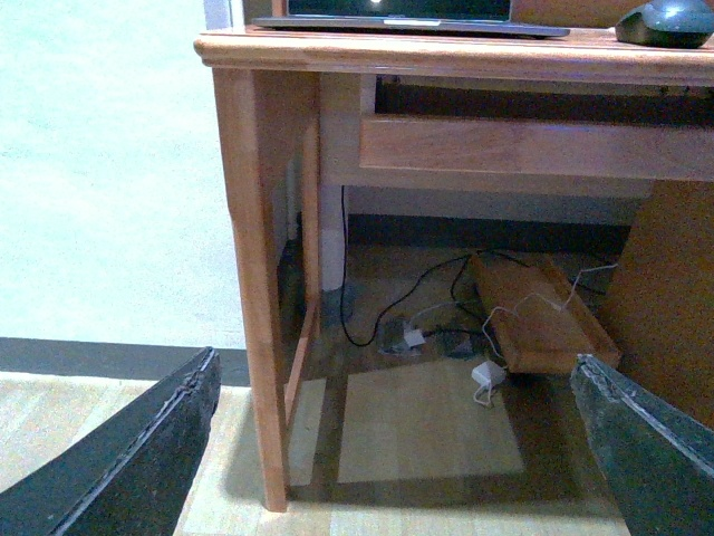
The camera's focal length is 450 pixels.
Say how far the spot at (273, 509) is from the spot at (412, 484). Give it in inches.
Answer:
10.0 inches.
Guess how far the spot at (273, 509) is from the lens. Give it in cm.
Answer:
77.0 centimetres.
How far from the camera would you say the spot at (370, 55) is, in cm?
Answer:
36.5 centimetres.
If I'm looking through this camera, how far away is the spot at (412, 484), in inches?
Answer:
32.5 inches.
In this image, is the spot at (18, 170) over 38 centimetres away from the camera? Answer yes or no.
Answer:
Yes.
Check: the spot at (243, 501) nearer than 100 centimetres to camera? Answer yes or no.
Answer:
Yes.
